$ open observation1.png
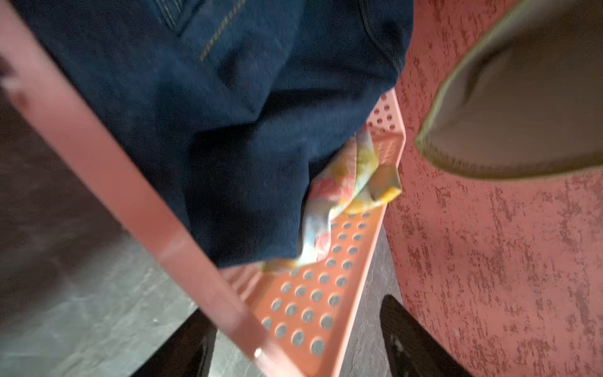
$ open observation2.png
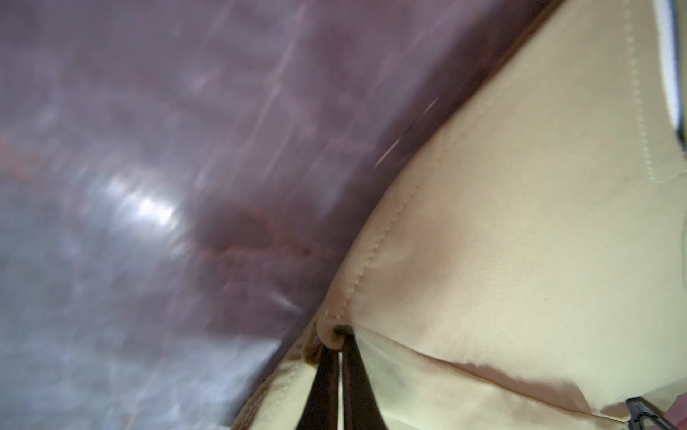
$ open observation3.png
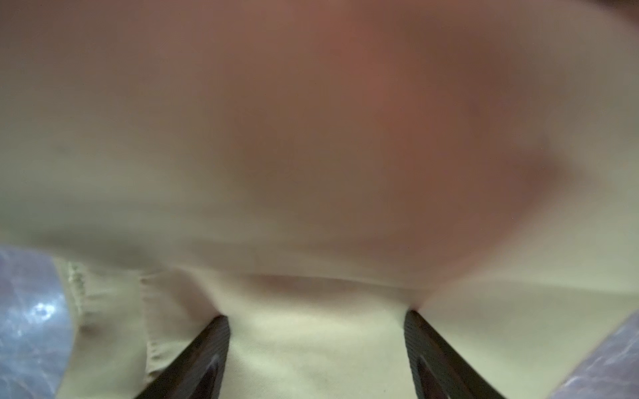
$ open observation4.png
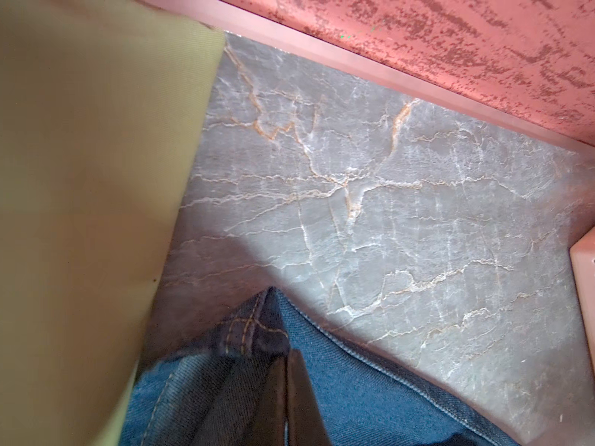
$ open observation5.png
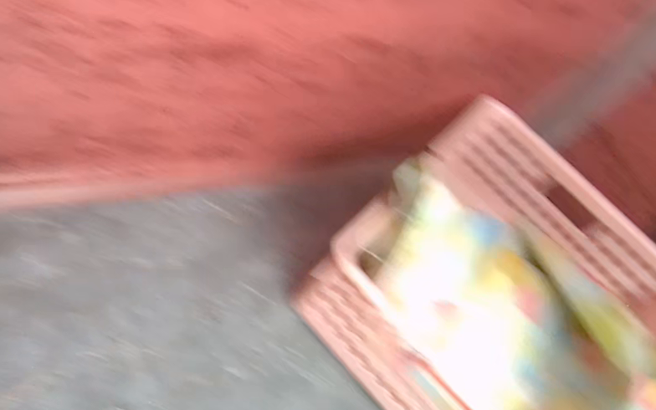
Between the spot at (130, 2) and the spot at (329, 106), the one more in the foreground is the spot at (130, 2).
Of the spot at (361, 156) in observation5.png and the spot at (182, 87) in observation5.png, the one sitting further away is the spot at (361, 156) in observation5.png.
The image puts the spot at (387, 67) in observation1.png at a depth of 211 mm.
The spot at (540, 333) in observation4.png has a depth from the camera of 270 mm.
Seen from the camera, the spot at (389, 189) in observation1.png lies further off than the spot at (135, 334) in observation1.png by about 85 mm.
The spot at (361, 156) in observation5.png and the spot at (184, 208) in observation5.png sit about 248 mm from each other.
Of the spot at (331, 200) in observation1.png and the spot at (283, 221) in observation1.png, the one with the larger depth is the spot at (331, 200) in observation1.png.
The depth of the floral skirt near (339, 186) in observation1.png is 172 mm.
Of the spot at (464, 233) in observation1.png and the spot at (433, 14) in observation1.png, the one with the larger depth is the spot at (464, 233) in observation1.png.
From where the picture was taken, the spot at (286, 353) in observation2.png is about 93 mm away.
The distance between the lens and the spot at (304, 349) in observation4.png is 131 mm.
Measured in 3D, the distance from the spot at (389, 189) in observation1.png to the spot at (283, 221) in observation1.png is 122 mm.
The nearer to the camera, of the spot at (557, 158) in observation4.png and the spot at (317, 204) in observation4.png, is the spot at (317, 204) in observation4.png.
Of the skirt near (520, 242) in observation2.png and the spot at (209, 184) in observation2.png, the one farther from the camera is the skirt near (520, 242) in observation2.png.
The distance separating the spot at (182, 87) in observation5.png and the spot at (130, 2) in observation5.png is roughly 97 mm.
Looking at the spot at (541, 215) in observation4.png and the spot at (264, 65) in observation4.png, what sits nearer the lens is the spot at (264, 65) in observation4.png.
